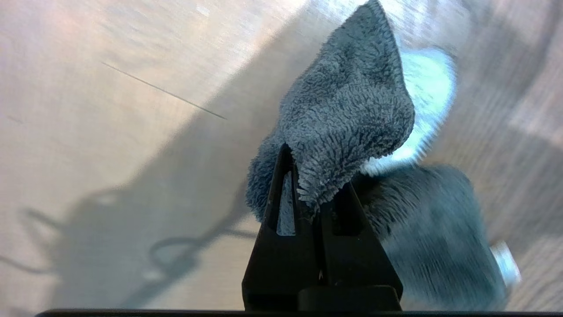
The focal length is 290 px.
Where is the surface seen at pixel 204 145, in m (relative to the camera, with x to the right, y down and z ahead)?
(-0.061, -0.013, 0.227)

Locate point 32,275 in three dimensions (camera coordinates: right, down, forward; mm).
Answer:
(-291, 133, 331)

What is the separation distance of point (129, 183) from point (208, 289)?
0.397 feet

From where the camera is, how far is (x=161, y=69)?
0.727ft

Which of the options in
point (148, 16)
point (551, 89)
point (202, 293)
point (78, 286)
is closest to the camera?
point (551, 89)

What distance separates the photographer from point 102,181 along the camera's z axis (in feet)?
0.88

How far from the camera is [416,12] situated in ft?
0.54

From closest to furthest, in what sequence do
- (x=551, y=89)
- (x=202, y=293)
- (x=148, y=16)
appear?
(x=551, y=89), (x=148, y=16), (x=202, y=293)

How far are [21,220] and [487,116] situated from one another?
1.459 ft

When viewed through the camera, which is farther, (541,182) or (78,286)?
(78,286)

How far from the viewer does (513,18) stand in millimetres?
152

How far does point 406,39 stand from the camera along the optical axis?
170mm

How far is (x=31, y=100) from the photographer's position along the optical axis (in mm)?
269

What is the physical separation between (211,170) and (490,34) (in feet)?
0.67

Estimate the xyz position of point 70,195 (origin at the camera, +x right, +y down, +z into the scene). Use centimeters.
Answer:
(-21.1, 3.4, 28.4)

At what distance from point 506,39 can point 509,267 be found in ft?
0.46

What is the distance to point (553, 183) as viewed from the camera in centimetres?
16.4

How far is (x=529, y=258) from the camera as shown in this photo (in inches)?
6.97

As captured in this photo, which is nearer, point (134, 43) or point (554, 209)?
point (554, 209)

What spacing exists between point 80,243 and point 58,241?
0.101 feet

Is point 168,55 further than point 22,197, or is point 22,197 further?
point 22,197

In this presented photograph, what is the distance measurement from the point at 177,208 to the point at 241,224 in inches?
2.39

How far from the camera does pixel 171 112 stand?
228mm
